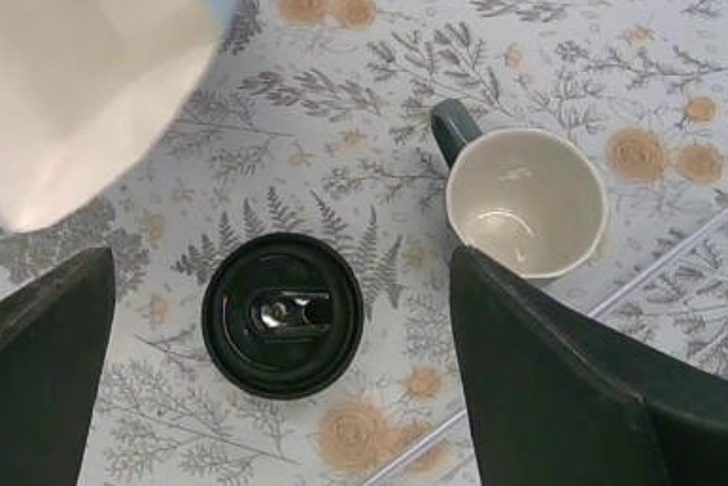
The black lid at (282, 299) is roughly 85 mm across.
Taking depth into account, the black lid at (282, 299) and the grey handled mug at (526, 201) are 147 mm apart.
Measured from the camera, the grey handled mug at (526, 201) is 416 mm away.
